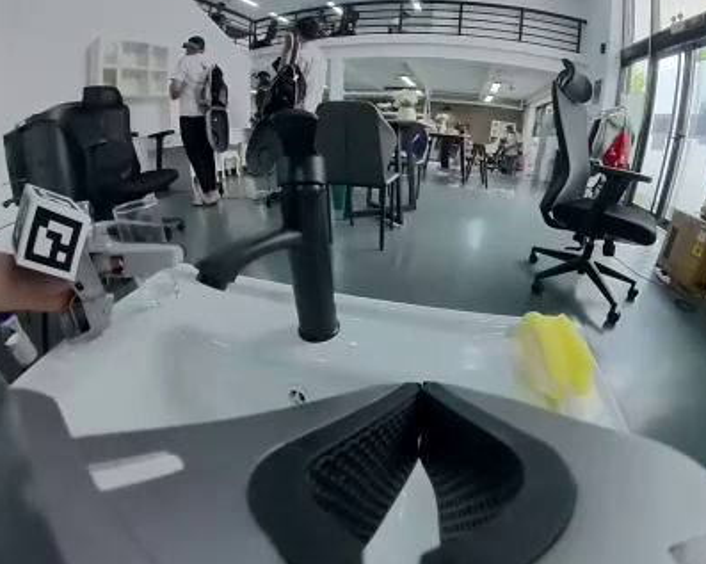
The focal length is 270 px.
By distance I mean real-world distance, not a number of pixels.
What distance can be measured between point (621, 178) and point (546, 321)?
1000mm

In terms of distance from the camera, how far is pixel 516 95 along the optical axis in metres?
4.06

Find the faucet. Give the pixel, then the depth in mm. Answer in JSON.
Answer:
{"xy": [315, 246], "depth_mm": 237}

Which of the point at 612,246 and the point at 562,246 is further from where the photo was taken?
the point at 562,246

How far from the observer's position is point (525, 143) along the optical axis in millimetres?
4369

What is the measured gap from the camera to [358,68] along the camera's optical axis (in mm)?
5069

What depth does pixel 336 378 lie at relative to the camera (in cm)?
25.7

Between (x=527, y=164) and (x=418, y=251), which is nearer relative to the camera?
(x=418, y=251)

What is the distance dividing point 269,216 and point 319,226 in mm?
2153

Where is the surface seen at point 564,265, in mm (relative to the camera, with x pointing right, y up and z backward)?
(1037, 59, -1063)

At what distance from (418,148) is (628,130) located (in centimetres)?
316.3

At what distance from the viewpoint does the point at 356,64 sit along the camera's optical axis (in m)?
5.01

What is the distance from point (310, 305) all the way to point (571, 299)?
133.2cm

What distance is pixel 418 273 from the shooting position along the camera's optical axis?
1.35 m

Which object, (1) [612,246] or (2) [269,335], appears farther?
(1) [612,246]

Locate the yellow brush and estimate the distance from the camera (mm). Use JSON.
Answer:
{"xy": [553, 356], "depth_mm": 185}

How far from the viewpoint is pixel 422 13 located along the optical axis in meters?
3.79

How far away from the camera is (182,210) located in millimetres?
2454

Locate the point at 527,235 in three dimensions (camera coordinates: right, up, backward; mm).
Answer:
(1312, 338, -1732)
